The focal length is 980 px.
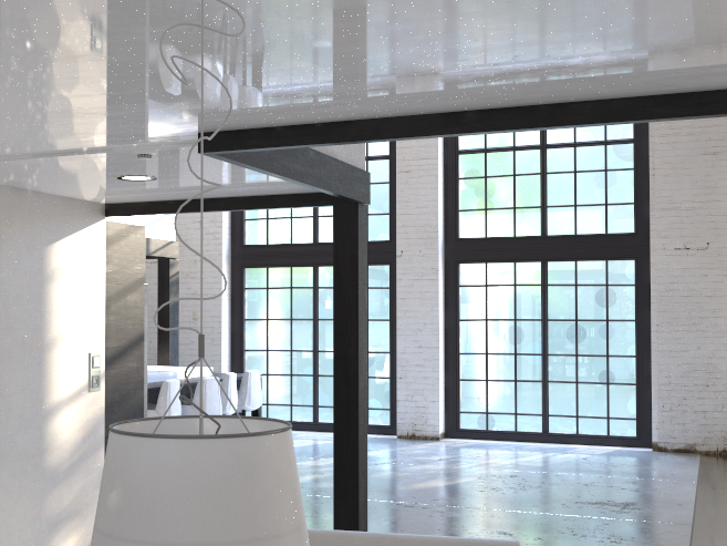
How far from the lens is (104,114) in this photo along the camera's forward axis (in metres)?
3.62

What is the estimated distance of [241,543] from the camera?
5.18ft

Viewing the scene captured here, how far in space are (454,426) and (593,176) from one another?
351 cm

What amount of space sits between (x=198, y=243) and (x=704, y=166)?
6480 mm

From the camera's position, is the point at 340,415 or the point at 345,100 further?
the point at 340,415

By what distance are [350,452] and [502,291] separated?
6.90 meters

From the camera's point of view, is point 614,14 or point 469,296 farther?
point 469,296

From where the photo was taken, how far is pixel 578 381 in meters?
12.0

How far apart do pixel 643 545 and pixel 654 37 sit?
478 centimetres

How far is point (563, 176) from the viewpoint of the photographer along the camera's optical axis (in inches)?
478

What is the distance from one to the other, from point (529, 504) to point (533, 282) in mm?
4545

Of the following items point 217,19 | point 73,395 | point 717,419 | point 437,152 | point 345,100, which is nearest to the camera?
point 217,19

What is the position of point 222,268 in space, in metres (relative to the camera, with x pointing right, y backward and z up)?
(-1.92, -13.29, 0.06)

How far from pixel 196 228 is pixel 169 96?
10.2 metres

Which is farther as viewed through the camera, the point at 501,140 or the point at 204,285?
the point at 204,285

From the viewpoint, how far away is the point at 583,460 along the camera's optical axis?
34.8ft

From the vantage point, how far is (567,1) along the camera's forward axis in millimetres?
2400

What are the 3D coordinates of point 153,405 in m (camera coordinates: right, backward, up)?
(-2.03, -9.33, -1.28)

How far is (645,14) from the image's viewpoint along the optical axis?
2.52 metres

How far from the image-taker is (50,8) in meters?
2.37

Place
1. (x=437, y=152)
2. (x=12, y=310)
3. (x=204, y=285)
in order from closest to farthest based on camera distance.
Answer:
(x=12, y=310) → (x=437, y=152) → (x=204, y=285)

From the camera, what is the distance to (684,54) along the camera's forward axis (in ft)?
9.54

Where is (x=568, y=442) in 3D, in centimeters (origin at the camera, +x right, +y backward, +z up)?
(245, -1193, -203)
